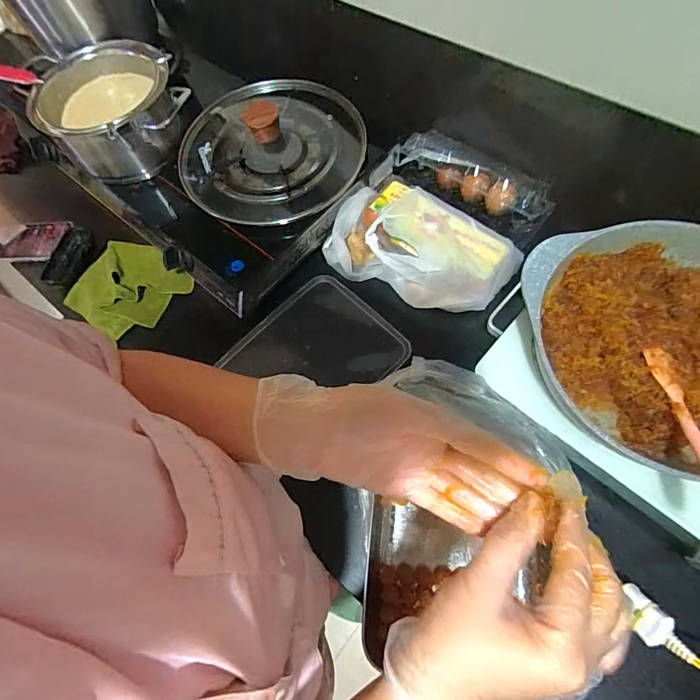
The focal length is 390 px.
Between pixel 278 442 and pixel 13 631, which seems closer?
pixel 13 631

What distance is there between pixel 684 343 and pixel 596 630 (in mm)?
366

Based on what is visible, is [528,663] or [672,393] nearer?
[528,663]

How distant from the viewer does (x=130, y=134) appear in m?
0.568

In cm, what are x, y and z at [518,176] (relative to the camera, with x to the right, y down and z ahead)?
(24.1, -24.8, 56.9)

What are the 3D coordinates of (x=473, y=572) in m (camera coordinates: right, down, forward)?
(0.069, 0.125, 0.220)

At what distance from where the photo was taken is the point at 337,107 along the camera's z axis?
0.637 metres

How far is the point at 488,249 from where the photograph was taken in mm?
539

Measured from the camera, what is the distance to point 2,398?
0.165m

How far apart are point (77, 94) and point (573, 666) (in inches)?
34.82

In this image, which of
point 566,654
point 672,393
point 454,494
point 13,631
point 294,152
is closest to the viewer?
point 13,631

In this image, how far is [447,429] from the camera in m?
0.238

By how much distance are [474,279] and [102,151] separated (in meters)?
0.564

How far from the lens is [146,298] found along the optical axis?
25.14 inches

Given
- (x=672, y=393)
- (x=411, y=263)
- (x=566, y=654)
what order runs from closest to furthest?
(x=566, y=654) < (x=672, y=393) < (x=411, y=263)

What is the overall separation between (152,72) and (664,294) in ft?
2.541

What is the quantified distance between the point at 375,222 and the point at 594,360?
1.099 feet

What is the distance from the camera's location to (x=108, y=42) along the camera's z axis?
626 millimetres

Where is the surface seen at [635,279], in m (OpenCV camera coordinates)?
(0.328, -0.080, 0.453)

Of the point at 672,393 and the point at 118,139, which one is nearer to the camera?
the point at 672,393

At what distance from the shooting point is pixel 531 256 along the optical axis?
0.436 m

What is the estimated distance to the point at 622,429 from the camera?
424mm
